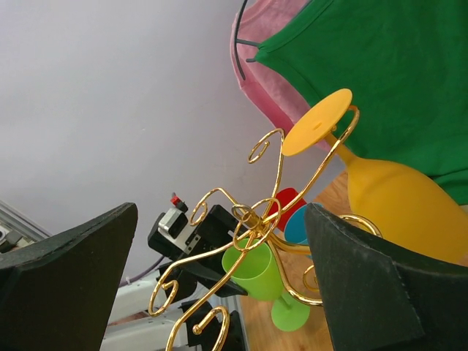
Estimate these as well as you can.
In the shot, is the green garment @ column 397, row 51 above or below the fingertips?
above
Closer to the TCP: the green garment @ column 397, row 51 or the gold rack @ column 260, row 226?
gold rack
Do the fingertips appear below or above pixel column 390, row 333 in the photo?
above
